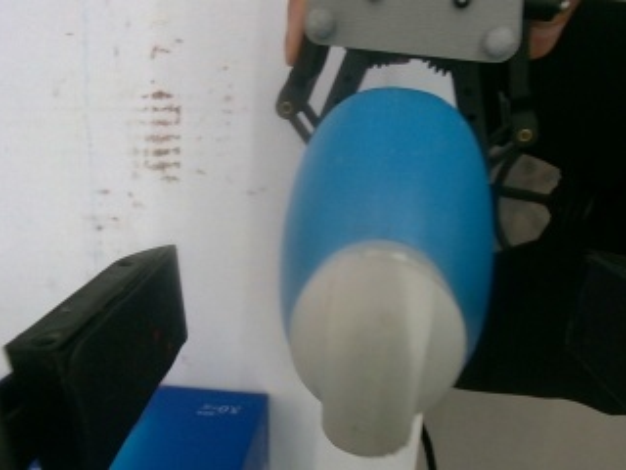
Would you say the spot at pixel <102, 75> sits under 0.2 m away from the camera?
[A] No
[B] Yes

[A]

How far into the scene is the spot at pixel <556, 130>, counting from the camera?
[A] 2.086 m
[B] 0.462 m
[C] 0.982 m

[B]

